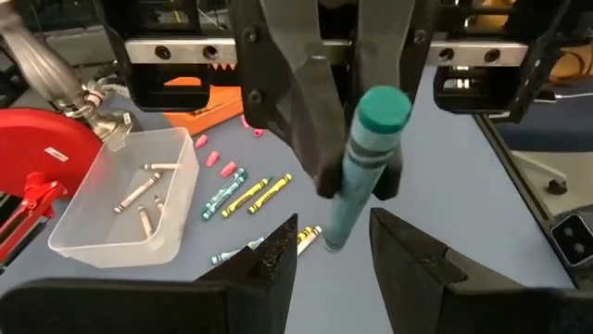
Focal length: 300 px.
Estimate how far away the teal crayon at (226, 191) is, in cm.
42.7
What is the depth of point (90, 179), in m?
0.385
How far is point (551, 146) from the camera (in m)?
0.912
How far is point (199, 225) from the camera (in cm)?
39.6
